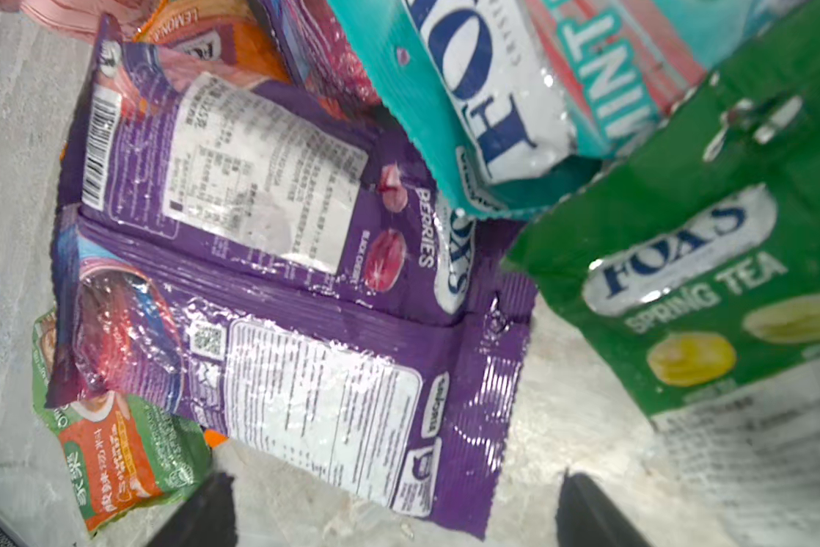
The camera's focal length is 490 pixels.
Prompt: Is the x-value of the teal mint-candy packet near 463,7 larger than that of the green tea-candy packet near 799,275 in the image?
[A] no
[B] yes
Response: A

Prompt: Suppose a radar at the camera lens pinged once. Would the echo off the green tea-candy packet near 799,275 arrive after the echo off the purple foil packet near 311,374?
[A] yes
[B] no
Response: B

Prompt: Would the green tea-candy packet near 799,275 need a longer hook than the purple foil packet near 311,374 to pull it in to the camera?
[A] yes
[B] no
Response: B

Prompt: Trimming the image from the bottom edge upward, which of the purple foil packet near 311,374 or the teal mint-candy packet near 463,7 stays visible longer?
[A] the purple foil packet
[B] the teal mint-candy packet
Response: B

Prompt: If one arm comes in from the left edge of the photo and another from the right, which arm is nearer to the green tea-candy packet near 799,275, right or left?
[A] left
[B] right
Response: B

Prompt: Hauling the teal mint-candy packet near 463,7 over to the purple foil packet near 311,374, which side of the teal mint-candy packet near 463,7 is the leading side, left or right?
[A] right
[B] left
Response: B

